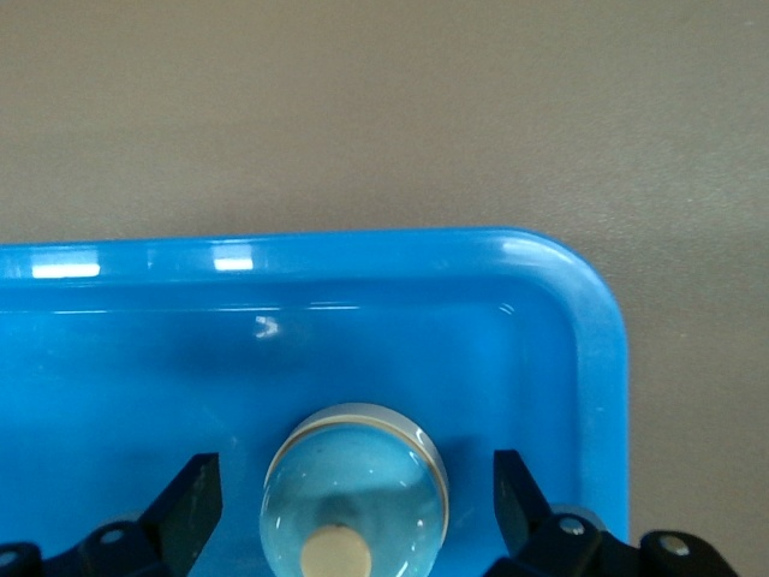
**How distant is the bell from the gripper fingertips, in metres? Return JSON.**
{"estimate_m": 0.029}

